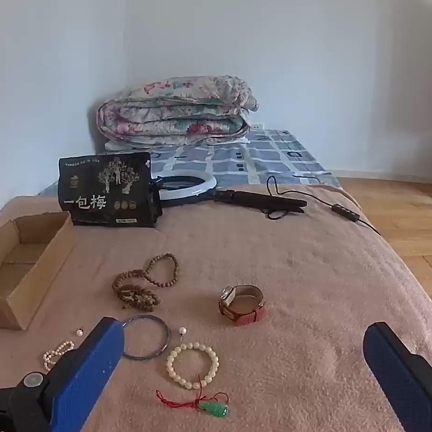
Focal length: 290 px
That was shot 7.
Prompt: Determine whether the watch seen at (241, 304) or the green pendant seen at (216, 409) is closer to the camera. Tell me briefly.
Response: Pretty sure it's the green pendant.

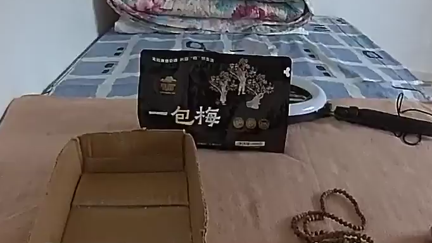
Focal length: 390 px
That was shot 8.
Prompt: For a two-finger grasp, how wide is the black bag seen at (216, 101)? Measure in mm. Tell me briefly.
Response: I'd estimate 148 mm.

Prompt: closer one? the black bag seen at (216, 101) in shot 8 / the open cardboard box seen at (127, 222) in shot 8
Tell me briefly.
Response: Should be the open cardboard box.

